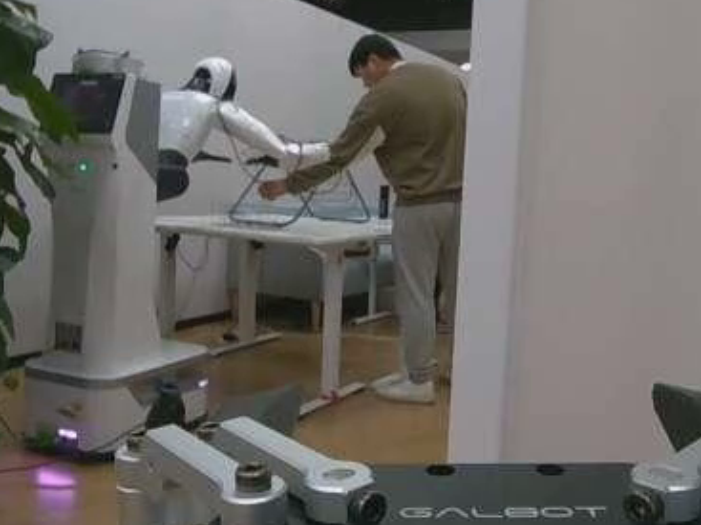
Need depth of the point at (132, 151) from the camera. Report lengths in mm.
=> 2514
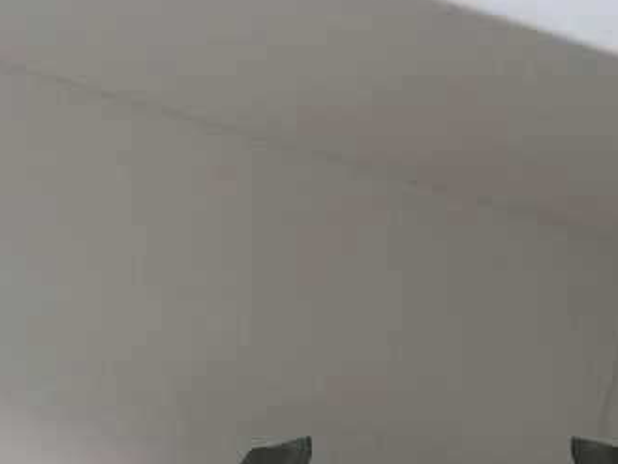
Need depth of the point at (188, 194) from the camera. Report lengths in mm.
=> 420
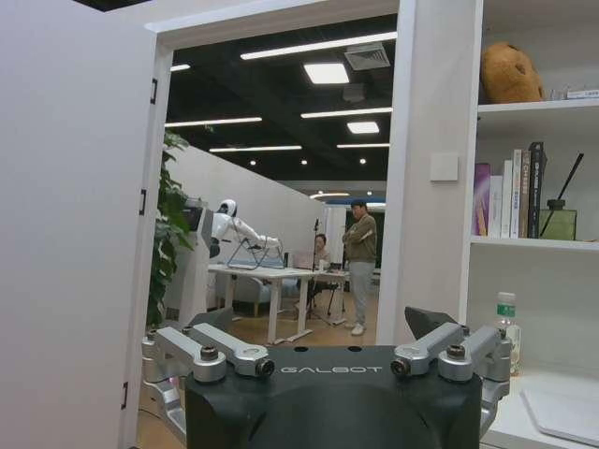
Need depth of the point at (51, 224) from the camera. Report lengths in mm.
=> 1368
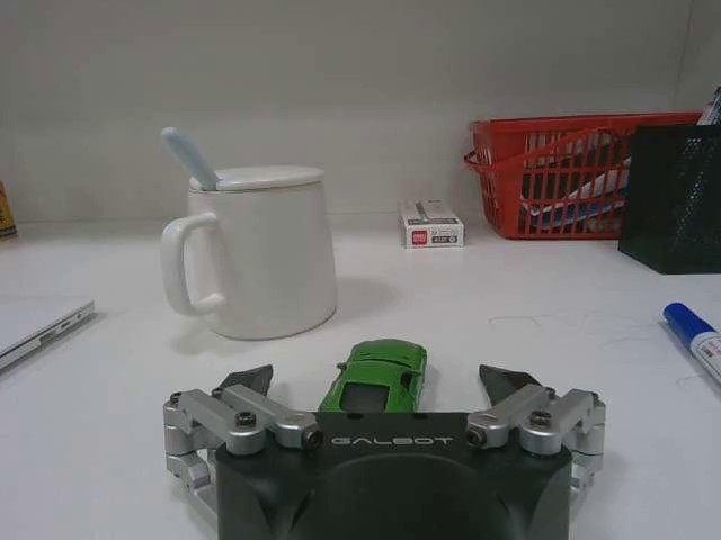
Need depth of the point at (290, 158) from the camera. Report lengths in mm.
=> 607
